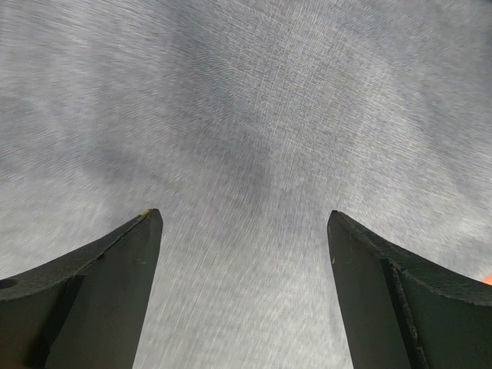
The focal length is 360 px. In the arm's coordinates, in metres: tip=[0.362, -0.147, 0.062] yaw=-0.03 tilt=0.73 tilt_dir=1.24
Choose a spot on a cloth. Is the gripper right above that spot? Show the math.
Cloth: pixel (249, 102)
Going straight down, the gripper lands at: (221, 192)
Offset right in the picture ≈ 0.015 m
Offset up in the picture ≈ 0.048 m
Picture right, in the arm's axes = (cos(yaw), sin(yaw)) = (cos(-0.03), sin(-0.03)) = (1.000, -0.030)
Picture up, in the arm's axes = (-sin(yaw), cos(yaw)) = (0.030, 1.000)
Move = offset right × picture right + offset up × picture up = 0.015 × (1.000, -0.030) + 0.048 × (0.030, 1.000) = (0.016, 0.048) m
Goal = tip + move = (0.362, -0.147) + (0.016, 0.048) = (0.378, -0.099) m
Length of the move = √(0.016² + 0.048²) = 0.051 m
Lined up (within 0.02 m)? 0.051 ≥ 0.02, so no
